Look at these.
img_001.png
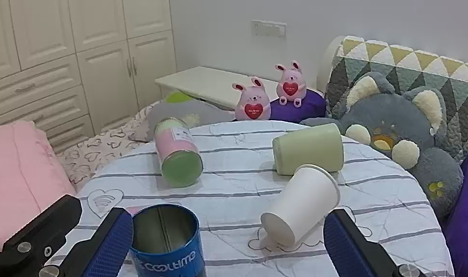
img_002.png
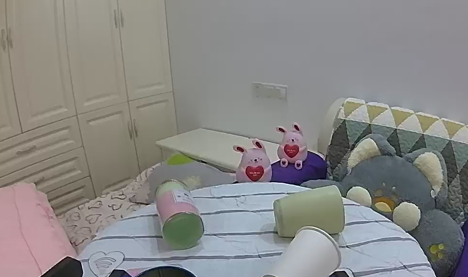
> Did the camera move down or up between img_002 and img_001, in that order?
down
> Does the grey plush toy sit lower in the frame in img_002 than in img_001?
yes
